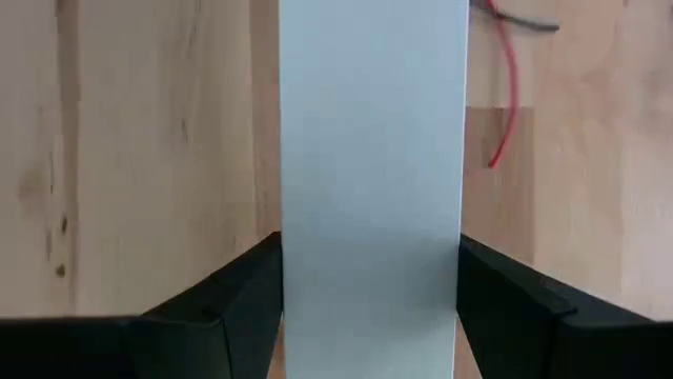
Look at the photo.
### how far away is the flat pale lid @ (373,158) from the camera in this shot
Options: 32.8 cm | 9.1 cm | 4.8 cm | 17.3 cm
9.1 cm

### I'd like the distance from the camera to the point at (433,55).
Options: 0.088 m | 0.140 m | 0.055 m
0.088 m

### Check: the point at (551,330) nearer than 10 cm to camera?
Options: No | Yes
Yes

